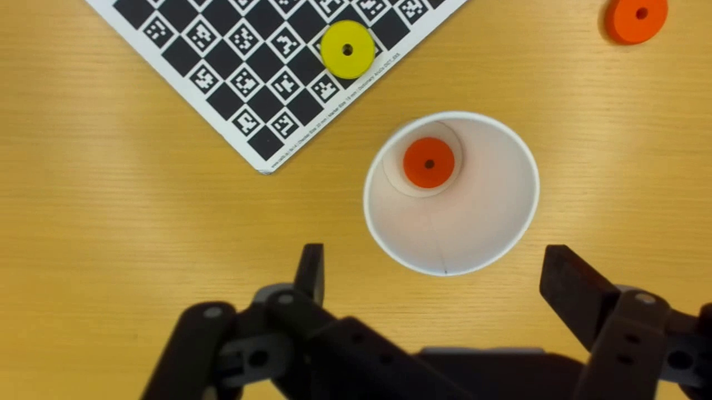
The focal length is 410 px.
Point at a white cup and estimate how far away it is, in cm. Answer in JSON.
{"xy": [446, 228], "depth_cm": 26.2}
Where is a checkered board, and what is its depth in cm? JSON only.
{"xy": [231, 49], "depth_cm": 28.0}
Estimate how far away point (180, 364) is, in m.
0.09
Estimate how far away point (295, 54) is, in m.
0.28
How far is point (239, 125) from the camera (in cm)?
29.9
